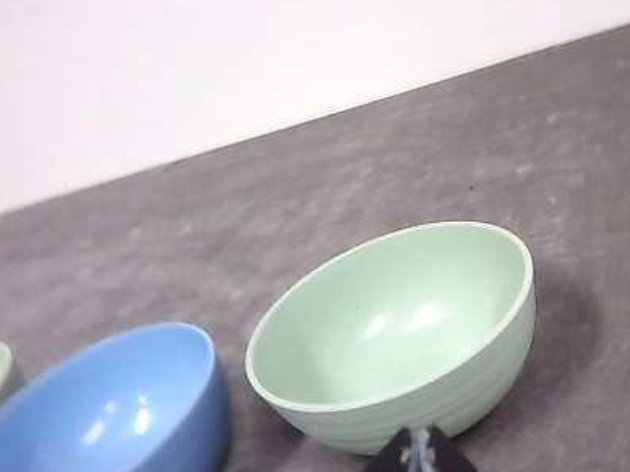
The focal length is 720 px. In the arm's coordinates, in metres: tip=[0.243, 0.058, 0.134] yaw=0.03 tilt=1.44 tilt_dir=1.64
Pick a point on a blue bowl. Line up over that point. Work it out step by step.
Blue bowl: at (104, 448)
Where the gripper would land: below the image
Gap right in the image: about -0.216 m
Gap up in the image: about 0.202 m
Image right, in the arm's axes = (cos(yaw), sin(yaw)) = (cos(0.03), sin(0.03)) = (1.000, 0.030)
Image up, in the arm's axes = (-sin(yaw), cos(yaw)) = (-0.030, 1.000)
Move = gap right * image right + gap up * image up = -0.216 * (1.000, 0.030) + 0.202 * (-0.030, 1.000) = (-0.222, 0.196) m
Goal = tip + move = (0.243, 0.058) + (-0.222, 0.196) = (0.021, 0.254) m
Distance to move = sqrt((-0.222)^2 + 0.196^2) = 0.296 m
Lined up already (within 0.02 m)? 0.296 >= 0.02, so no
